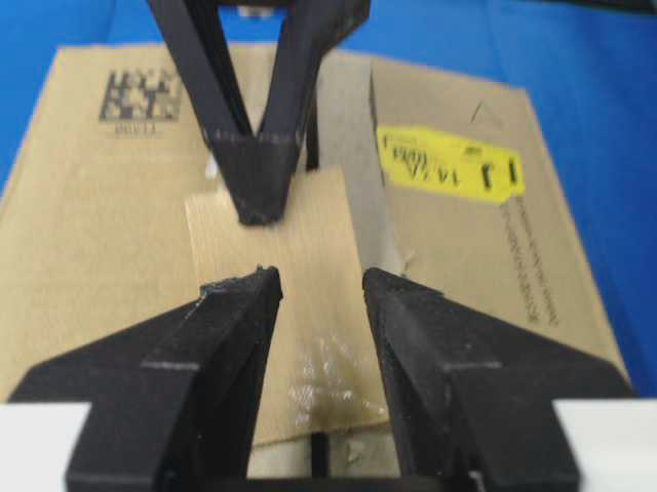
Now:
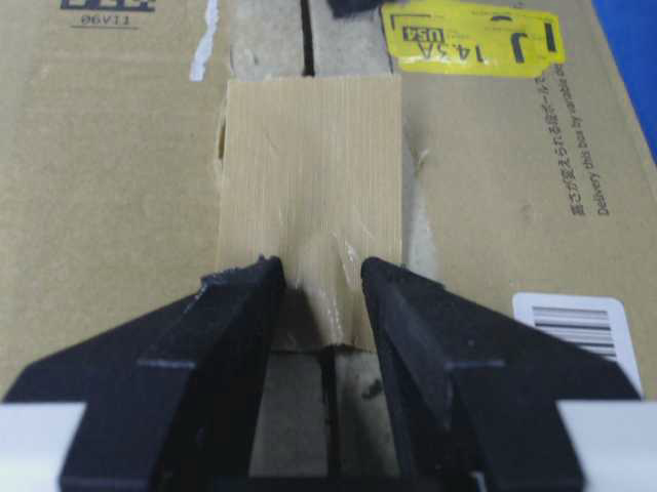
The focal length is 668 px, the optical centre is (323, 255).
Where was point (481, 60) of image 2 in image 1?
[457, 184]
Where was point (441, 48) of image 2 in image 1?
[425, 169]
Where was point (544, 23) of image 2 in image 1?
[508, 159]
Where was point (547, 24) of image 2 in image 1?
[510, 160]
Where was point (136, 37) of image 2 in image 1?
[161, 144]
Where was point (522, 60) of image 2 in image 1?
[489, 188]
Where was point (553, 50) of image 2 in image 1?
[515, 182]
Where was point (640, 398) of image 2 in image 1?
on the gripper
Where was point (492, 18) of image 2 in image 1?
[466, 149]
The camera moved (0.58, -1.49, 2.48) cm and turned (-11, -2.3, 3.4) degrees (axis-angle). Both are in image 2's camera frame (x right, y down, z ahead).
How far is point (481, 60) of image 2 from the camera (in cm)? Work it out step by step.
In image 1: (457, 184)
Lens distortion: small
Without the rotation = (457, 184) rotated by (11, 2.3, -3.4) degrees = (483, 39)
Parallax in y = 39 - 60 = -21 px
Pixels from centre = 39 - 255 = -216 px
Depth = (focal length · move down - pixels from centre · move ahead) / parallax = (668 · (-1.49) - (-216) · 2.48) / (-21) = (-995.32 - (-535.68)) / (-21) = -459.64 / (-21) = 21.9 cm
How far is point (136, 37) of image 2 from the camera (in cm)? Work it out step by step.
In image 1: (161, 144)
Lens distortion: small
Without the rotation = (161, 144) rotated by (11, 2.3, -3.4) degrees = (171, 18)
Parallax in x = 171 - 136 = 35 px
Pixels from centre = 171 - 323 = -152 px
Depth = (focal length · move right - pixels from centre · move ahead) / parallax = (668 · 0.58 - (-152) · 2.48) / 35 = (387.44 - (-376.96)) / 35 = 764.4 / 35 = 21.8 cm
